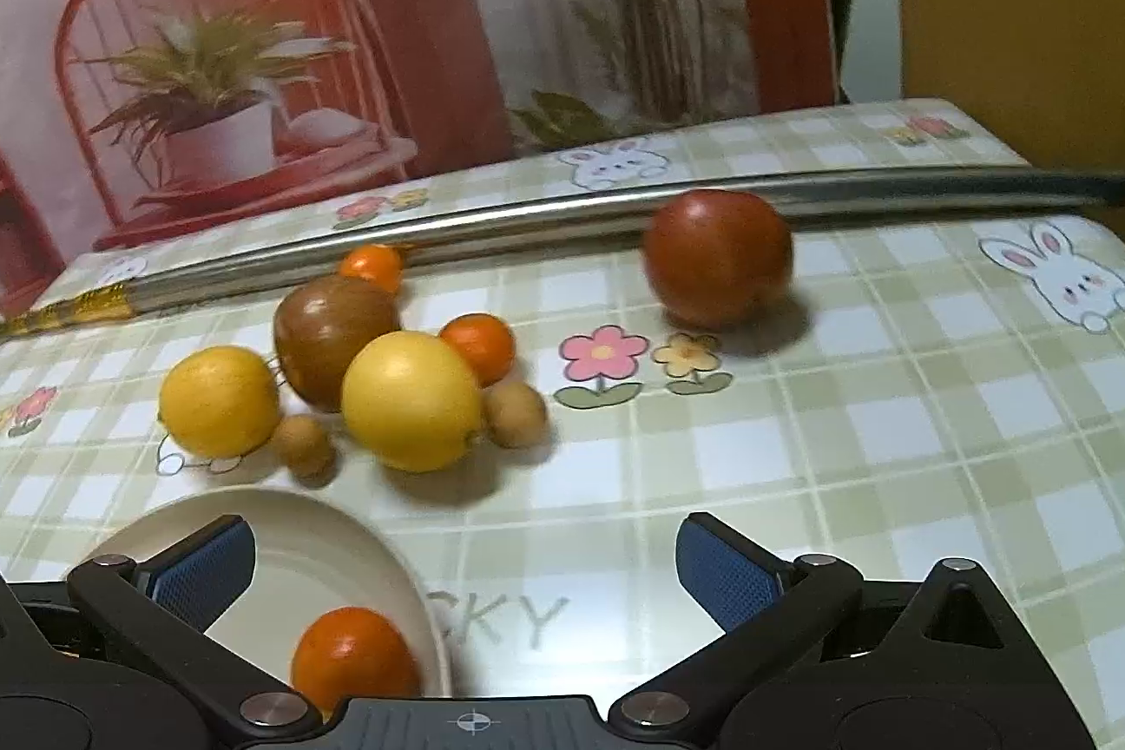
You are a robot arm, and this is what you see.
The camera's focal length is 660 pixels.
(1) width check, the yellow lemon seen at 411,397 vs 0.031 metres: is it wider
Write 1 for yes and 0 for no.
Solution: 1
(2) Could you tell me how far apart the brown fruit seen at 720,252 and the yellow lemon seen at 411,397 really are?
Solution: Straight line: 0.143 metres.
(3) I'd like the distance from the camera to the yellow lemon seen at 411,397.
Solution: That's 0.250 metres.
